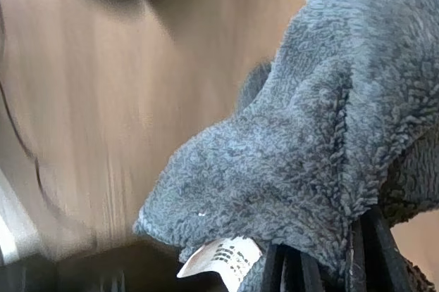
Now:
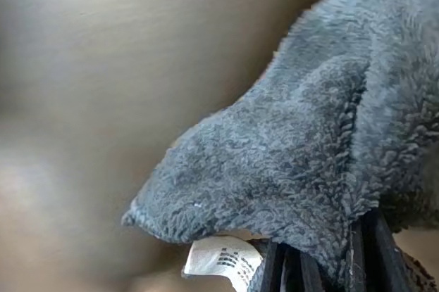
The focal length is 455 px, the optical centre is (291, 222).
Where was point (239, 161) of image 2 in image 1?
moved
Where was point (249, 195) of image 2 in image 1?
moved
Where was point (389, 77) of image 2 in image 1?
moved
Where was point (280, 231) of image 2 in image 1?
moved
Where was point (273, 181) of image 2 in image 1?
moved
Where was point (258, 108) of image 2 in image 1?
moved
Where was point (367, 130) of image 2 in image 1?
moved
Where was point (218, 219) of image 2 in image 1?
moved
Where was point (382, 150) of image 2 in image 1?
moved
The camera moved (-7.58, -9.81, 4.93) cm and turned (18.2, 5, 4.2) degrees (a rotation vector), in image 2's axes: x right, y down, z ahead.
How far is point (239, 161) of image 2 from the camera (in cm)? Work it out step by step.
Match in image 1: it moved, so can't triangulate
Depth by eye ~ 10.8 cm
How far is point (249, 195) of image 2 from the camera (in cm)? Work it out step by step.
Match in image 1: it moved, so can't triangulate
Depth by eye ~ 10.6 cm
